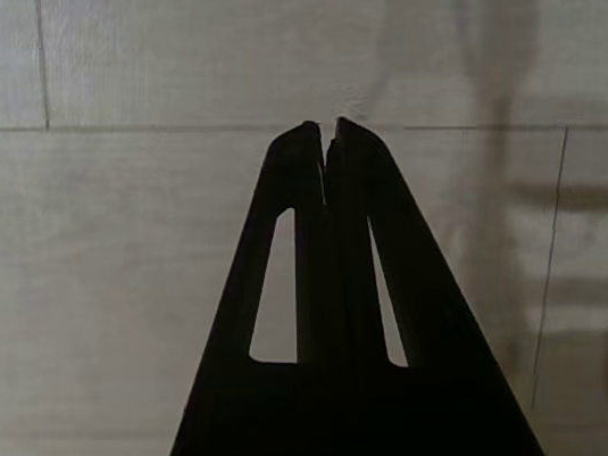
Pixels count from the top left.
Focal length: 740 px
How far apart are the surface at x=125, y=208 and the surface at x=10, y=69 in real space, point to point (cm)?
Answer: Roughly 9.8 cm.
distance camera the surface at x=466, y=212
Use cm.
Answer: Roughly 43.2 cm from the viewpoint.
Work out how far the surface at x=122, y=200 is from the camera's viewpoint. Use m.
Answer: 0.413 m from the camera.
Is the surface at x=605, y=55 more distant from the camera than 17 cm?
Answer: yep
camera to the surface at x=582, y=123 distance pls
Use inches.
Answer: The surface at x=582, y=123 sits about 16.5 in away.
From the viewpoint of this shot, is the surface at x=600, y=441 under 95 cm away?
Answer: yep
